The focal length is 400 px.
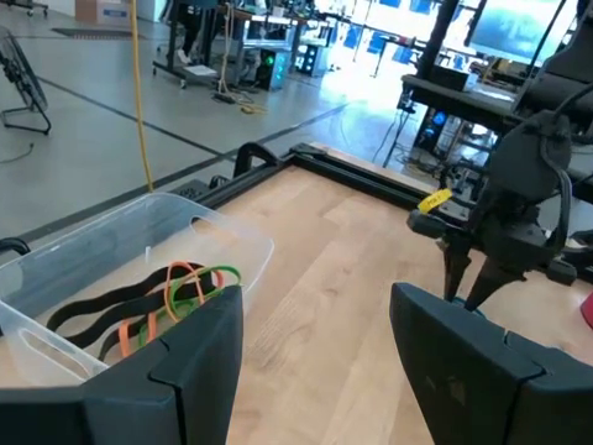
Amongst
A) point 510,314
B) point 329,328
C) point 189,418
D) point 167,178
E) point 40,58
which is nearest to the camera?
point 189,418

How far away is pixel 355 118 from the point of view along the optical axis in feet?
14.42

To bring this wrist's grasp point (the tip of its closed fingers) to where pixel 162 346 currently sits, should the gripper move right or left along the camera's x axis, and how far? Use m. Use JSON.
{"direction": "left", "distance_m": 0.028}

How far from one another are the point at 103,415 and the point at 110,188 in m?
2.25

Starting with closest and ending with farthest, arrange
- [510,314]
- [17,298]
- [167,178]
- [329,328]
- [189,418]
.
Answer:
[189,418] < [17,298] < [329,328] < [510,314] < [167,178]

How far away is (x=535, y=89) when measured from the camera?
415 millimetres

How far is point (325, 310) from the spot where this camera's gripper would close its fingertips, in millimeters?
330

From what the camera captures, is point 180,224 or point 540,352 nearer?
point 540,352

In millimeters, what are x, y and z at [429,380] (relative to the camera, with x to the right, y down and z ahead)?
(28, 33, 86)

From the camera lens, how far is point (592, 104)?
1.226 feet

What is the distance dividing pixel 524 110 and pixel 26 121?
9.444 feet

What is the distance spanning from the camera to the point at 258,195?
62.3cm

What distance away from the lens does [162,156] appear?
2.50 meters

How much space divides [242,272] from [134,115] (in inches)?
116.35

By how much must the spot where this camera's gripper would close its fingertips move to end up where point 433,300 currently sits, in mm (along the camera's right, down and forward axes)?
(26, -2, -18)

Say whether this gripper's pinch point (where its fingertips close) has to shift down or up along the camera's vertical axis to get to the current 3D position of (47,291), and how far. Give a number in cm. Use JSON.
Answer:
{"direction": "down", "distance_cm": 3.6}

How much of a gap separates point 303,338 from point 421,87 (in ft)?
3.38

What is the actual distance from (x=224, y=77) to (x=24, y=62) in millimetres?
1887

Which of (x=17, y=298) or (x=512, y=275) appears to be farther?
(x=512, y=275)

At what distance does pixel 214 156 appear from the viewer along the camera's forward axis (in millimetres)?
2691

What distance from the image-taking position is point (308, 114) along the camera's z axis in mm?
4076

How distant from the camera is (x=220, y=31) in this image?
4137 millimetres

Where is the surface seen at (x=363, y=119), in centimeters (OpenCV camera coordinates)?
(72.9, -112.9, 442.5)

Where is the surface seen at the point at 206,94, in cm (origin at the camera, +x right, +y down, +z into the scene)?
(-87.4, -124.0, 384.7)

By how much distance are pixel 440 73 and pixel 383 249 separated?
0.84 meters

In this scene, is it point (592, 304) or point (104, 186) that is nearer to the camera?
point (592, 304)

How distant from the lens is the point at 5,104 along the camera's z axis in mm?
2598
